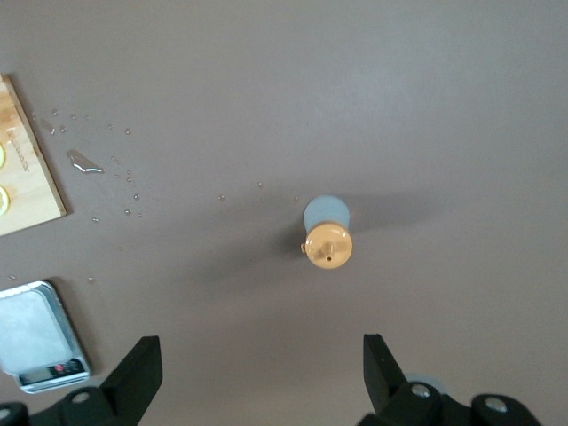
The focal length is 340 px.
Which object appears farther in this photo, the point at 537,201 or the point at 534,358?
the point at 534,358

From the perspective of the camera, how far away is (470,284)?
0.544m

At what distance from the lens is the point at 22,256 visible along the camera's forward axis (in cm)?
61.4

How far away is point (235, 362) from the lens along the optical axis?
24.29 inches

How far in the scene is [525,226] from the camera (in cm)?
51.7

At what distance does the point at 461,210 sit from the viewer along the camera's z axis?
0.522 m

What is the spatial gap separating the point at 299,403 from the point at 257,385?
82 mm

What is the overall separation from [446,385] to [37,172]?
777mm

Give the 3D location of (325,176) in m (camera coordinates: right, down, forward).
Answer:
(0.061, -0.059, 0.533)

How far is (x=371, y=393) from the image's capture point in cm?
13.6

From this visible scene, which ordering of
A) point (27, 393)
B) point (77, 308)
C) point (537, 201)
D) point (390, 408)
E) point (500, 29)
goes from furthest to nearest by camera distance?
point (27, 393), point (77, 308), point (537, 201), point (500, 29), point (390, 408)

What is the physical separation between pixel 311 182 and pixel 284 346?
0.292 metres

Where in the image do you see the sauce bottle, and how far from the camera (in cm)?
(327,232), 38.5 cm

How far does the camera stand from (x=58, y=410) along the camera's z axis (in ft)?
0.325

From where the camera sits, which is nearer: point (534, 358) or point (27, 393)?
point (534, 358)

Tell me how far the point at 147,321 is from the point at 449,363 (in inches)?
20.92

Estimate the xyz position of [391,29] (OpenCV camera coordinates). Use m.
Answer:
(0.149, -0.260, 0.480)

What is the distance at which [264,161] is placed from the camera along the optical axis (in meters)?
0.537
